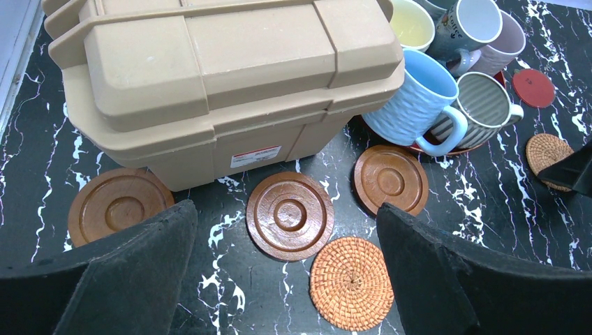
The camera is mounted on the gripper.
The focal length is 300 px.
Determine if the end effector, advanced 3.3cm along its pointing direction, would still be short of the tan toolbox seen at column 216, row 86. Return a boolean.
true
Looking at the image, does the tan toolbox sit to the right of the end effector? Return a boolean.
false
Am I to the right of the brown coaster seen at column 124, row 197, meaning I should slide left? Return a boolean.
true
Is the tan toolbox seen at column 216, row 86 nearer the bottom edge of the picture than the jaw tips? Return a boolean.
False.
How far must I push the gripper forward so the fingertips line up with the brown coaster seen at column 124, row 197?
Around 11.4cm to go.
